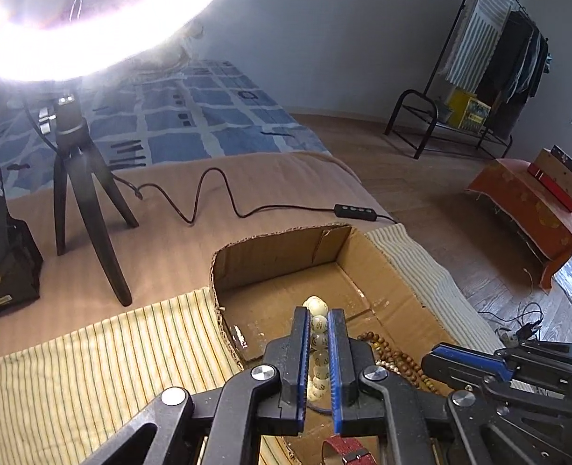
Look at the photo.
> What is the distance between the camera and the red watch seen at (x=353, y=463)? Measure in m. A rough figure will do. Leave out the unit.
0.14
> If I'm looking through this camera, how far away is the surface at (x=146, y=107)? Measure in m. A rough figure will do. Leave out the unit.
0.66
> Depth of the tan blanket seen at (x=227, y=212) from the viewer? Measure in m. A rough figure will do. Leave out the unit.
0.39
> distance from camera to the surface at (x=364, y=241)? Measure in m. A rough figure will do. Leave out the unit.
0.31
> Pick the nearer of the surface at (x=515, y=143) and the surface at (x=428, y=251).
surface at (x=428, y=251)
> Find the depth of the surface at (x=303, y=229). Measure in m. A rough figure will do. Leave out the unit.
0.29
